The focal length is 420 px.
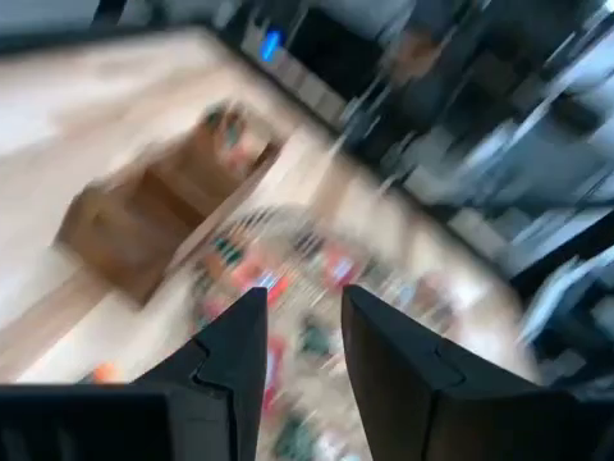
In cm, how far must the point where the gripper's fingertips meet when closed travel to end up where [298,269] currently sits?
31.4

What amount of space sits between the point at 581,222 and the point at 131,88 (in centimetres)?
70.3

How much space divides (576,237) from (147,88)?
27.37 inches

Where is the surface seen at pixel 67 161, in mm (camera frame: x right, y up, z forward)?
(-201, 58, 330)

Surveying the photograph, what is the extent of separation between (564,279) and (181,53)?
0.706m

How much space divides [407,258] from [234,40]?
47.4 centimetres

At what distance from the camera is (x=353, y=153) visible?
0.738 meters

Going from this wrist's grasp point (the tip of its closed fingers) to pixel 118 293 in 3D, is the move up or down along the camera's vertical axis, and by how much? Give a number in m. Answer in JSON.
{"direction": "down", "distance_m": 0.025}

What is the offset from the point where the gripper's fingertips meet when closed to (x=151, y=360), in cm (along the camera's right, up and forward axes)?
(-10.4, -6.7, 15.9)

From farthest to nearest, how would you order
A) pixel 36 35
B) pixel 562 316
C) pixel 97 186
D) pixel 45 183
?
pixel 562 316, pixel 36 35, pixel 45 183, pixel 97 186

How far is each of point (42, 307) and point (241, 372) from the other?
0.238 m

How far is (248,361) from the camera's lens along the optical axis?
0.070 metres

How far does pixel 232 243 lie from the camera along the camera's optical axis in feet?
1.247

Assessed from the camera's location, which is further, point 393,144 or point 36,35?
point 393,144

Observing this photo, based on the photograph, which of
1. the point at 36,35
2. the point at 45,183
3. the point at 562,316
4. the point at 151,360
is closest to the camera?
the point at 151,360

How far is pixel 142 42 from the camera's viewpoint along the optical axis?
0.540m

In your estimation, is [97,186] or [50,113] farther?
[50,113]

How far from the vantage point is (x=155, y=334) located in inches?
11.11

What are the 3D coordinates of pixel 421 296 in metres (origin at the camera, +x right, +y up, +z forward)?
(0.145, -0.085, 0.547)

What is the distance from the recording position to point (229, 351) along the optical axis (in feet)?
0.225

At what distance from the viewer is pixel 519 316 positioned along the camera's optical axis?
735mm

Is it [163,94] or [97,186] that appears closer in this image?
[97,186]

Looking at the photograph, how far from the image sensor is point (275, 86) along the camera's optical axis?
2.384ft

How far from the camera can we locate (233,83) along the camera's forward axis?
63.4 cm

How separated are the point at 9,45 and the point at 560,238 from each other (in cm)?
81.3

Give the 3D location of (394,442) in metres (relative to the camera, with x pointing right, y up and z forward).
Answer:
(0.015, -0.037, 0.074)

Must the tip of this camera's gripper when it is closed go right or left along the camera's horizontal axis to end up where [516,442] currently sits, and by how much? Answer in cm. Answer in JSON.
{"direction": "right", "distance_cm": 2.1}
